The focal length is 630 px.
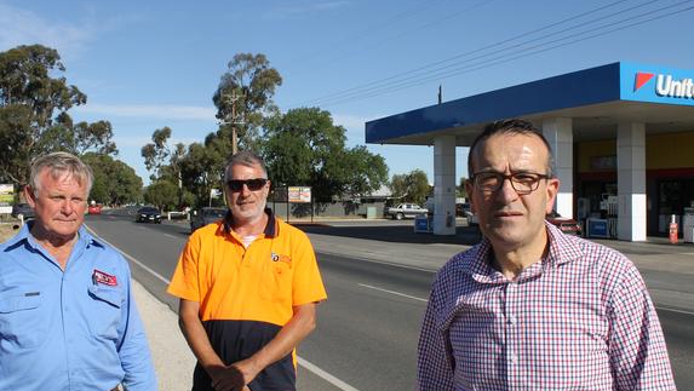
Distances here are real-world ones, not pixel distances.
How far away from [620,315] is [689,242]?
2512 cm

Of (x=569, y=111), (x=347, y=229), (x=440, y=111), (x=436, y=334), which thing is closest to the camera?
(x=436, y=334)

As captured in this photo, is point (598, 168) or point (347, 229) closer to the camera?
point (598, 168)

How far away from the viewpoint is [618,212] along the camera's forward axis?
25.1 m

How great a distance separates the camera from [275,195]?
5502cm

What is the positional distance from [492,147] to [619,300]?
1.93 ft

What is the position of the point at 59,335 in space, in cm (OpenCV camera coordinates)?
(-123, 60, 268)

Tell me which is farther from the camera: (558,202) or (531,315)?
(558,202)

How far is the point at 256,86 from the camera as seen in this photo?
68484mm

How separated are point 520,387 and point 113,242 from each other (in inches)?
1040

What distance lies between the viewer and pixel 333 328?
8.93 m

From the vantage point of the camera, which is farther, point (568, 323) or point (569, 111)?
point (569, 111)

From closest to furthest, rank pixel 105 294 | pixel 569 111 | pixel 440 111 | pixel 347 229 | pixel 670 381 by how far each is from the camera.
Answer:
pixel 670 381, pixel 105 294, pixel 569 111, pixel 440 111, pixel 347 229

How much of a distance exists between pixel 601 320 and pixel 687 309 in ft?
35.2

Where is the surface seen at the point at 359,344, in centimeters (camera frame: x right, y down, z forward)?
(15, 187, 794)

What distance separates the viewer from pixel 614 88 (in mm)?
19551

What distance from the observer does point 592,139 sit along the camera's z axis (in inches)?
1265

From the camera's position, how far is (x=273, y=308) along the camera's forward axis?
10.7 feet

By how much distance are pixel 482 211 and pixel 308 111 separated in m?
65.8

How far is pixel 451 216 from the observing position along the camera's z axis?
101 feet

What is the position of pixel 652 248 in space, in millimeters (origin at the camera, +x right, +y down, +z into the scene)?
(10540, 1841, 22030)

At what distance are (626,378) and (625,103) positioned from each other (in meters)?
20.4

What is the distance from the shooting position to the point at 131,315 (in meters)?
3.02
